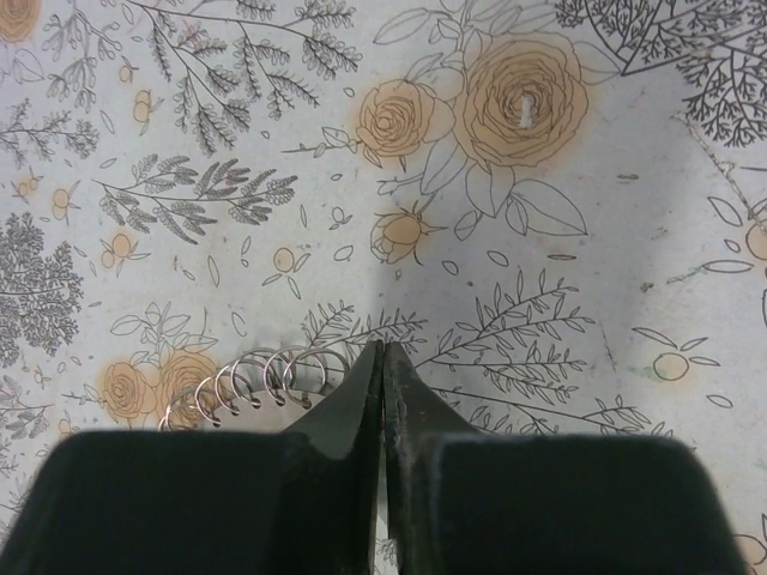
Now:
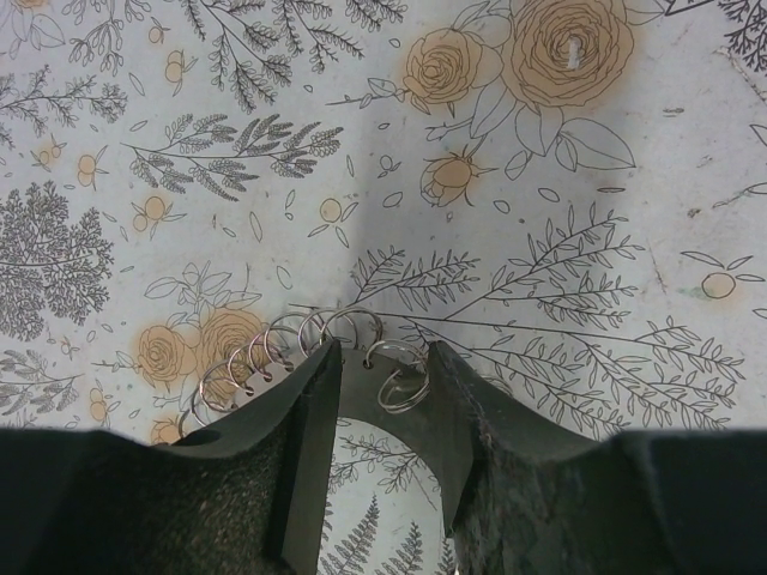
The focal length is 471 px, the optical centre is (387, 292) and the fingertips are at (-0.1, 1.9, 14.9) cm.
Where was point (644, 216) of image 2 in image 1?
[594, 287]
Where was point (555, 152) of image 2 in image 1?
[505, 214]
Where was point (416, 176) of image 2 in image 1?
[366, 230]
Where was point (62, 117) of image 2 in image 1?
[40, 151]
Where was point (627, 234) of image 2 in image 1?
[577, 305]
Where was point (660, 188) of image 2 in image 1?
[613, 259]
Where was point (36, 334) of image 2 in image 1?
[12, 362]
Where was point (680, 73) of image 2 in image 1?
[635, 138]
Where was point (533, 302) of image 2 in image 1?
[480, 369]
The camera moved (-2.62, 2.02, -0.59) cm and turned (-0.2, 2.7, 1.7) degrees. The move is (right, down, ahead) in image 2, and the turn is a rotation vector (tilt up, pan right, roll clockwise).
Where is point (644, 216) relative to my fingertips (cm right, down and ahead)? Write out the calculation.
In image 1: (594, 287)
Lens distortion: small
With the camera's turn undone = (594, 287) rotated by (0.2, -2.7, -1.7) degrees = (568, 280)
Disparity in x = 568 - 644 = -76 px
Pixels from centre = 568 - 387 = 181 px
Depth = (focal length · move right - pixels from centre · move ahead) / disparity = (471 · (-2.62) - 181 · (-0.59)) / (-76) = (-1234.02 - (-106.79)) / (-76) = -1127.23 / (-76) = 14.8 cm
Right of the camera = (x - centre x) · depth / focal length = (644 - 387) · 14.8 / 471 = 8.1 cm
Down from the camera = (y - centre y) · depth / focal length = (216 - 292) · 14.8 / 471 = -2.4 cm
Offset = (right, down, depth) - fingertips = (8.1, -2.4, 14.8) - (-0.1, 1.9, 14.9) = (8.2, -4.3, -0.1) cm
Would the fingertips close on that exact spot? no
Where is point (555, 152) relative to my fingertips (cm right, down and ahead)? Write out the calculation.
In image 1: (505, 214)
Lens distortion: small
With the camera's turn undone = (505, 214) rotated by (0.2, -2.7, -1.7) degrees = (479, 210)
Disparity in x = 479 - 555 = -76 px
Pixels from centre = 479 - 387 = 92 px
Depth = (focal length · move right - pixels from centre · move ahead) / disparity = (471 · (-2.62) - 92 · (-0.59)) / (-76) = (-1234.02 - (-54.28)) / (-76) = -1179.74 / (-76) = 15.5 cm
Right of the camera = (x - centre x) · depth / focal length = (555 - 387) · 15.5 / 471 = 5.5 cm
Down from the camera = (y - centre y) · depth / focal length = (152 - 292) · 15.5 / 471 = -4.6 cm
Offset = (right, down, depth) - fingertips = (5.5, -4.6, 15.5) - (-0.1, 1.9, 14.9) = (5.6, -6.5, 0.6) cm
Would the fingertips close on that exact spot? no
